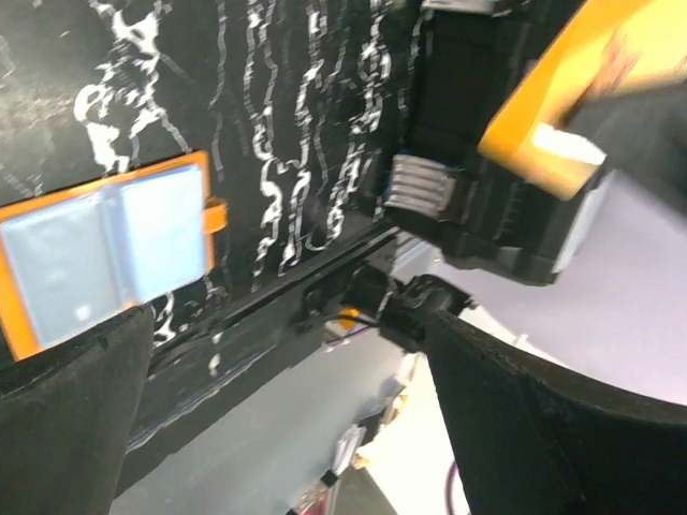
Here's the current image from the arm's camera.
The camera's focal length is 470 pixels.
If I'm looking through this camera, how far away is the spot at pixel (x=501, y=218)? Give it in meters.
The spot at pixel (x=501, y=218) sits 0.532 meters from the camera.
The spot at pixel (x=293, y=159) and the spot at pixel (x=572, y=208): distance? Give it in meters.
Straight-line distance, the spot at pixel (x=293, y=159) to the spot at pixel (x=572, y=208): 0.295 meters.
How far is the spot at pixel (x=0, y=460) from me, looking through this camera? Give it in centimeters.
In this image, the depth of the spot at pixel (x=0, y=460) is roughly 6.7 centimeters.
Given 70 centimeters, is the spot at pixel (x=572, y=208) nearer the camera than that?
Yes.
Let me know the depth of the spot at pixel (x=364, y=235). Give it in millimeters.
The spot at pixel (x=364, y=235) sits 599 millimeters from the camera.
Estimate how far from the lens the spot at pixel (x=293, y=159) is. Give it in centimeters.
In camera coordinates, the spot at pixel (x=293, y=159) has a depth of 42.2 centimeters.
